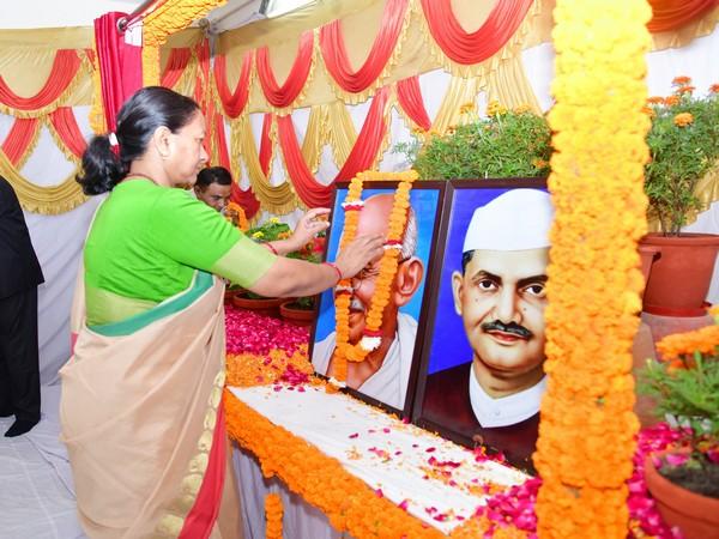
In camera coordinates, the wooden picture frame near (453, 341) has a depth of 2.28 m.
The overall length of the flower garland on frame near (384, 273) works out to 0.64 m.
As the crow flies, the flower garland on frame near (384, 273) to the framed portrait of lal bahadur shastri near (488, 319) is 0.41 m.
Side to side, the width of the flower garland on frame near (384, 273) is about 0.18 m.
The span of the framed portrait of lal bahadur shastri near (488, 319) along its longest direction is 0.69 m.
